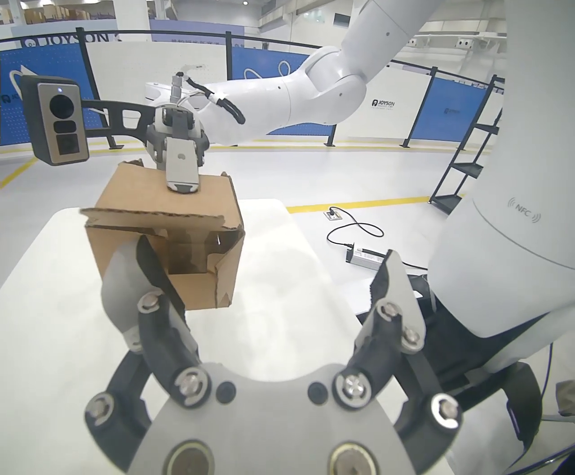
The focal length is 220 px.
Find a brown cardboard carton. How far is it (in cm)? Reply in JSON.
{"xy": [140, 205], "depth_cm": 11.8}
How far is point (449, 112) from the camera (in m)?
3.193
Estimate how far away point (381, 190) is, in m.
2.194
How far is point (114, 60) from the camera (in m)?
2.035
